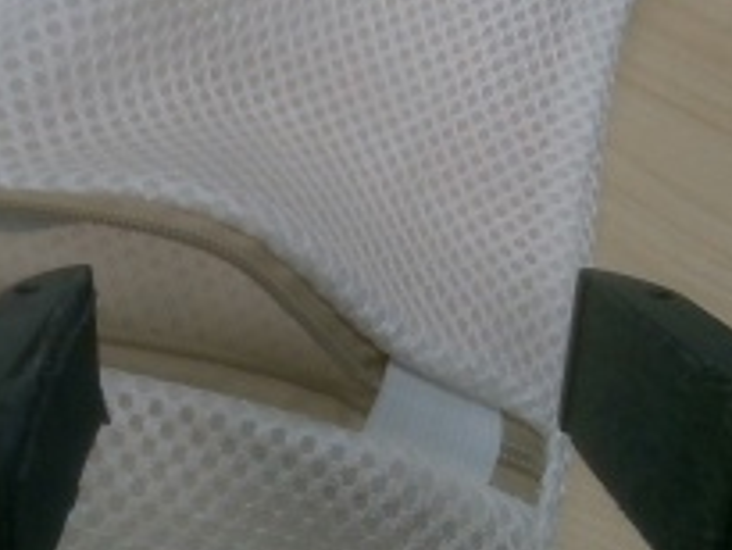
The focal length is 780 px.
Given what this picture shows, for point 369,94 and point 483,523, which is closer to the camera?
point 483,523

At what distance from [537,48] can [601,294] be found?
0.366 ft

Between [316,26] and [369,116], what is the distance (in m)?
0.024

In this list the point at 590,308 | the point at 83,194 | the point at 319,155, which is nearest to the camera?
the point at 590,308

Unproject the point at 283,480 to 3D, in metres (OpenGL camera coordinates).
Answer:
(-0.013, -0.031, -0.118)

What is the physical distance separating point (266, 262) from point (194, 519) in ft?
0.167

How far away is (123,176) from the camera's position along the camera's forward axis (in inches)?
5.68

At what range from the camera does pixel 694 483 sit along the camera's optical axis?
83 mm

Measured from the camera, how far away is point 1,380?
7.0 centimetres

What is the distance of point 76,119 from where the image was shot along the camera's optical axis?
14.8 cm

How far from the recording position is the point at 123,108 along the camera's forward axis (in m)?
0.154

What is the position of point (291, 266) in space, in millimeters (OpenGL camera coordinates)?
(-15, 2, -148)

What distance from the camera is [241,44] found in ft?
0.555

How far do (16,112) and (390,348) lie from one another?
0.087 meters

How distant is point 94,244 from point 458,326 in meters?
0.075

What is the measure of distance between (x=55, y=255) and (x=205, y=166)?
0.036 meters

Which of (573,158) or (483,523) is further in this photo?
(573,158)

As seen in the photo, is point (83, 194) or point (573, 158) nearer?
point (83, 194)

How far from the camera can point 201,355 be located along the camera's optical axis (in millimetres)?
149

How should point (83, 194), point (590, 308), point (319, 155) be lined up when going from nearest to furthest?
point (590, 308) < point (83, 194) < point (319, 155)

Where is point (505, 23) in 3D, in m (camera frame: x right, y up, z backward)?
(0.033, 0.061, -0.194)

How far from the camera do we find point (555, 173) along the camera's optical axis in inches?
7.20

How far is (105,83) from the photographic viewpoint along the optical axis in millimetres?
153
